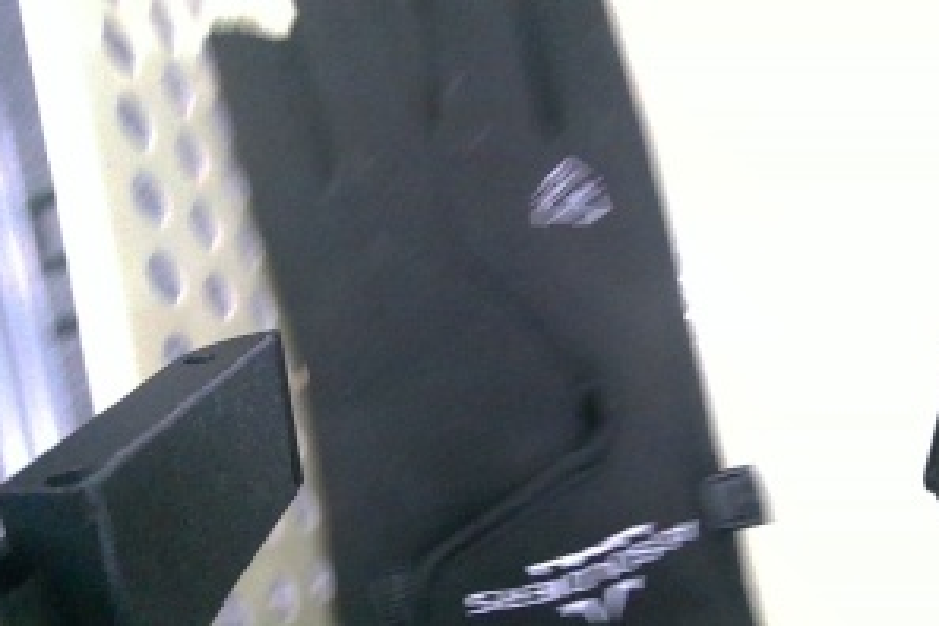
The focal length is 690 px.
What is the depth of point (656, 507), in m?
0.146
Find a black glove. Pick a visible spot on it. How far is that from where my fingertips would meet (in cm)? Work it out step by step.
Where the fingertips would meet: at (599, 350), depth ≈ 10.8 cm
Black glove: at (539, 510), depth ≈ 14.0 cm
Ahead = object depth - fingertip depth = 14.0 - 10.8 = 3.2 cm
Right of the fingertips ≈ -1.1 cm
Down from the fingertips ≈ 3.1 cm
Straight-line distance = sqrt(ahead^2 + right^2 + down^2) = sqrt(3.2^2 + (-1.1)^2 + 3.1^2) = 4.6 cm
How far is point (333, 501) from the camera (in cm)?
14.8
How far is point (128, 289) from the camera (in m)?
0.111
